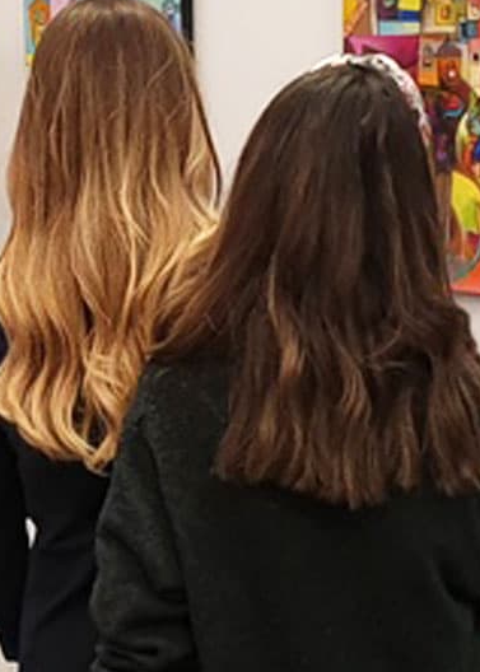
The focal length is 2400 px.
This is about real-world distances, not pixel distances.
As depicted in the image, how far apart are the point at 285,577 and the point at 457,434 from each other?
0.58 feet

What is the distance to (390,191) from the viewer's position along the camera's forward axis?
6.25 ft

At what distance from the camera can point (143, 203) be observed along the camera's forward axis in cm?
225

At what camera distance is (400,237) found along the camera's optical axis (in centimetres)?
191

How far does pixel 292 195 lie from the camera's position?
6.20 feet

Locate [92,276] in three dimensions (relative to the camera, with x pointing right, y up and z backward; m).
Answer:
(-0.14, 0.05, -2.22)

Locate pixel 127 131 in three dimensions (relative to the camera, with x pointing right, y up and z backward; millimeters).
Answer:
(-104, 190, -2256)

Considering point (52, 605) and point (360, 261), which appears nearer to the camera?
point (360, 261)

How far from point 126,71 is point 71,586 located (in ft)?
1.60

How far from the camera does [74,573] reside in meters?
2.29

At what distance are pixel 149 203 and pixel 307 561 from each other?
1.60 ft

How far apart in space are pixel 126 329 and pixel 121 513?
30 centimetres

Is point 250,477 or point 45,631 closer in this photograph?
point 250,477

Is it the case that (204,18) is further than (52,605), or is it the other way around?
(204,18)

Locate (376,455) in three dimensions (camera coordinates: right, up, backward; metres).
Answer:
(0.11, -0.09, -1.88)

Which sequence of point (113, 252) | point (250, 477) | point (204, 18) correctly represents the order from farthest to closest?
point (204, 18), point (113, 252), point (250, 477)

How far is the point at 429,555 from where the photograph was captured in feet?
6.27

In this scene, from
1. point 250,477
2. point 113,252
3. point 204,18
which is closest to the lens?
point 250,477

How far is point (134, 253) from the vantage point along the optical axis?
2224 mm

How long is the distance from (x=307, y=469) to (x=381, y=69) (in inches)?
12.9

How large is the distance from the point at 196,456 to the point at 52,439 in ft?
1.09

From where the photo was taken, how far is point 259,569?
75.1 inches

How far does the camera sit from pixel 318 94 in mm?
1902
